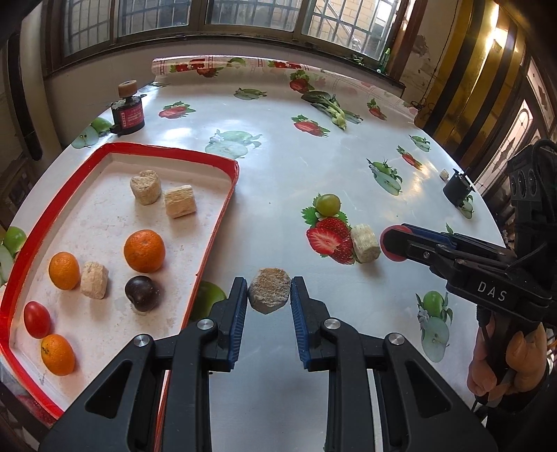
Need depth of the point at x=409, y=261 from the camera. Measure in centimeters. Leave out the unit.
23
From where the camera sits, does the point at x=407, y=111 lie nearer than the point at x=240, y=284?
no
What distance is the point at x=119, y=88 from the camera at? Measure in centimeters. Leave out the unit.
23
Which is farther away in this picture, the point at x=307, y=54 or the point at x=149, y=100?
point at x=307, y=54
